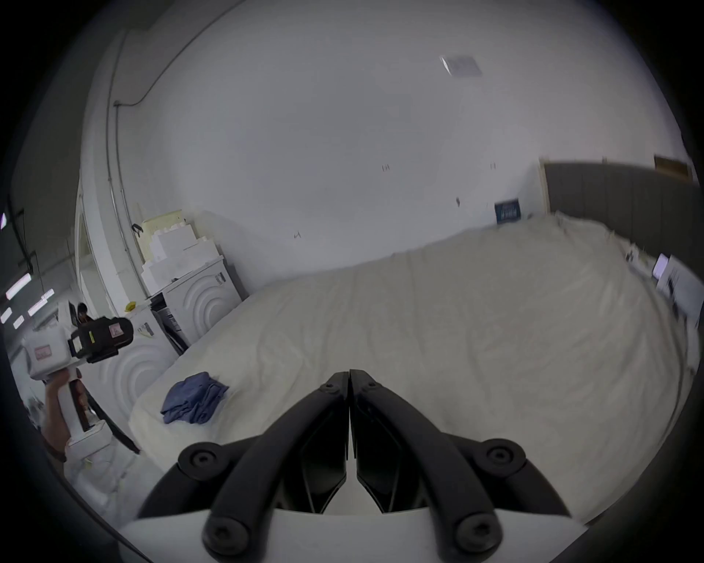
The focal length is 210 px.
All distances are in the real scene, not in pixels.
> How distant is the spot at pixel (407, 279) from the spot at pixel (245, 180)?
1204 millimeters
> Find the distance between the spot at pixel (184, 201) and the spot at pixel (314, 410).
2029 millimeters
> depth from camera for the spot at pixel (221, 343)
767 millimeters
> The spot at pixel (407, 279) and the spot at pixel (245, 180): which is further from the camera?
the spot at pixel (245, 180)
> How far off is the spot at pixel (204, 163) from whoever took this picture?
1150 millimeters
